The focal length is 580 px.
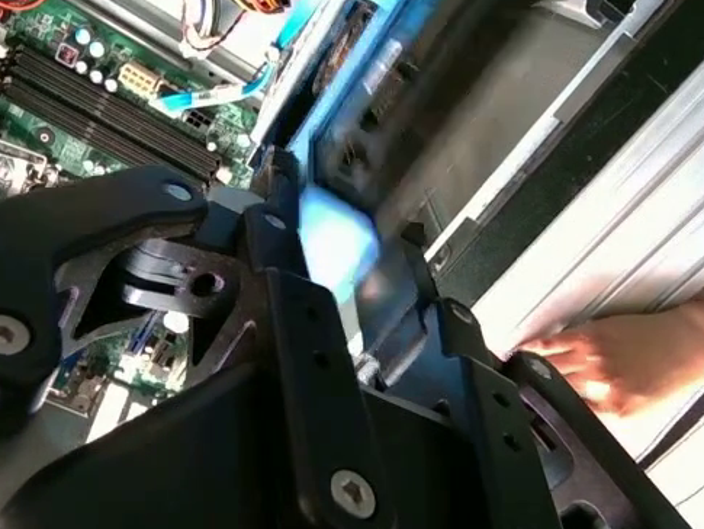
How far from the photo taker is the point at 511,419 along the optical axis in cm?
9.3

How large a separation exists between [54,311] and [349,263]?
0.09 m

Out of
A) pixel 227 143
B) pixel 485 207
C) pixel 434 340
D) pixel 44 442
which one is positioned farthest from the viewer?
pixel 227 143

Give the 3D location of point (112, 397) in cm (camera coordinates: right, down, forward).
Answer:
(-18.5, 10.3, 43.0)

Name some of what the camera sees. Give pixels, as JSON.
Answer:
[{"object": "disk", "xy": [424, 47]}]

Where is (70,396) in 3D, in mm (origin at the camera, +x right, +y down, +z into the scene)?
(-207, 97, 407)

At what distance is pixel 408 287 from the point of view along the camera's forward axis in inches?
5.34

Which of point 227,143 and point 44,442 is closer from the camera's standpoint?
point 44,442

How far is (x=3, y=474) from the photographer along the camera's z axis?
5.9cm

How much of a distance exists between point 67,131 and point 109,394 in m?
0.21

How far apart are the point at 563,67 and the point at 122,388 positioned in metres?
0.39

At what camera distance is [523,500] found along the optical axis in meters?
0.08

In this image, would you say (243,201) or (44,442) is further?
(243,201)

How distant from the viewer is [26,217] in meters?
0.08

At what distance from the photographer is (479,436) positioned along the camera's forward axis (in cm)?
8.7

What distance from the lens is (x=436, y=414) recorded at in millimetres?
97

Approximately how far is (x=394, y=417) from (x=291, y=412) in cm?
2.3

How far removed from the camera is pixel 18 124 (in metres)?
0.33
